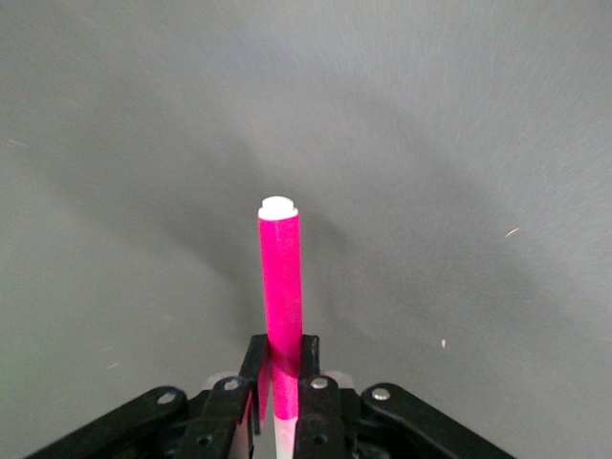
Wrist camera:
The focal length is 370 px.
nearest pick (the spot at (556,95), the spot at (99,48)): the spot at (556,95)
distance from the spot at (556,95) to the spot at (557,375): 14.7 centimetres
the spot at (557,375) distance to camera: 20.1 centimetres
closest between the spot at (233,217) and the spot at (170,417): the spot at (170,417)
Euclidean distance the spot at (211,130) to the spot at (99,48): 7.1 centimetres
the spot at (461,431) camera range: 9.4 centimetres
